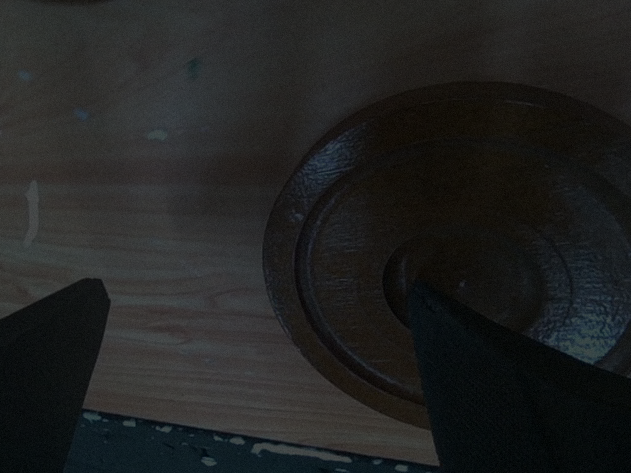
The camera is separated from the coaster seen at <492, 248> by 13.6 cm.
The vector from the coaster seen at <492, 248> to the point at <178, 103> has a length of 9.2 cm.
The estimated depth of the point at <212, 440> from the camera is 23.4 cm.
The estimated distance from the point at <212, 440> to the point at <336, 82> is 17.5 cm.
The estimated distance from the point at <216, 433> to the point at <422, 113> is 17.3 cm.
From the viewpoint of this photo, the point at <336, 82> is 12.9 cm away.
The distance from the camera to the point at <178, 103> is 14.4 cm.
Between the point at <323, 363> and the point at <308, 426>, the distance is 5.4 cm.
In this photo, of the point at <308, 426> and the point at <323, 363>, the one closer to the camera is the point at <323, 363>.
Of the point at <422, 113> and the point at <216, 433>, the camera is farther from the point at <216, 433>.
